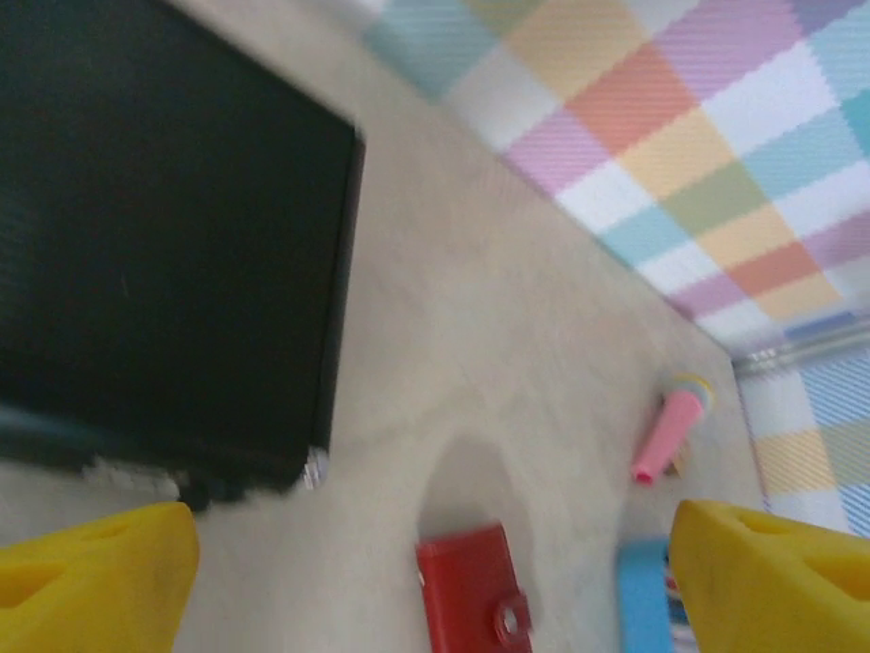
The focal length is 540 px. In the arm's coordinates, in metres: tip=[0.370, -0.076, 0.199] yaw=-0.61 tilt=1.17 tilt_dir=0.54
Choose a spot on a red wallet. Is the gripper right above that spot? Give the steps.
Red wallet: at (479, 612)
Where the gripper would land: (109, 594)
Offset right in the picture ~ 0.185 m
Offset up in the picture ~ -0.001 m
Picture right, in the arm's axes = (cos(yaw), sin(yaw)) = (cos(-0.61), sin(-0.61)) = (0.820, -0.573)
Picture up, in the arm's axes = (-sin(yaw), cos(yaw)) = (0.573, 0.820)
Move = offset right * picture right + offset up * picture up = 0.185 * (0.820, -0.573) + (-0.001) * (0.573, 0.820) = (0.151, -0.107) m
Target = tip + move = (0.370, -0.076) + (0.151, -0.107) = (0.521, -0.183) m
Length of the move = sqrt(0.151**2 + (-0.107)**2) = 0.185 m
Lined up (within 0.02 m)? 0.185 >= 0.02, so no
